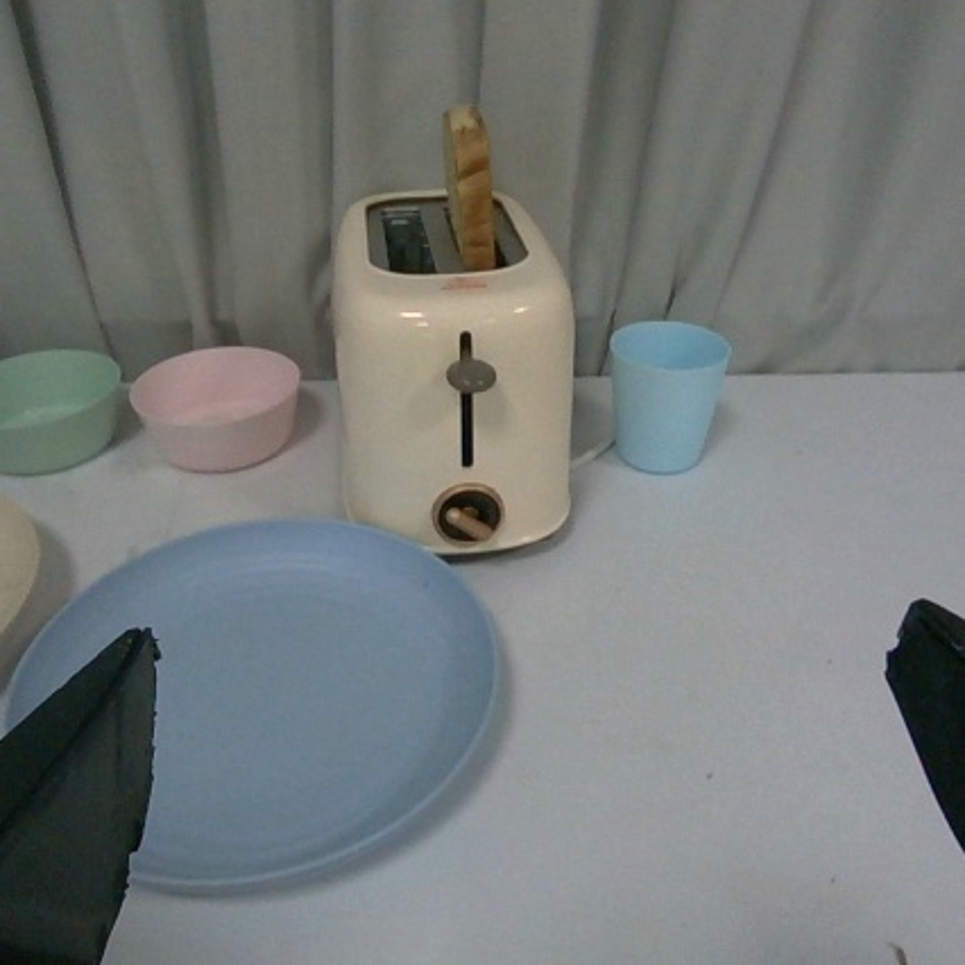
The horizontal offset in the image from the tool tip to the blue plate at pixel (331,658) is 0.051 meters to the left.
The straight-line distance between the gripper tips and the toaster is 0.357 meters.
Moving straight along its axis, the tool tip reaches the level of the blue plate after 0.262 meters.
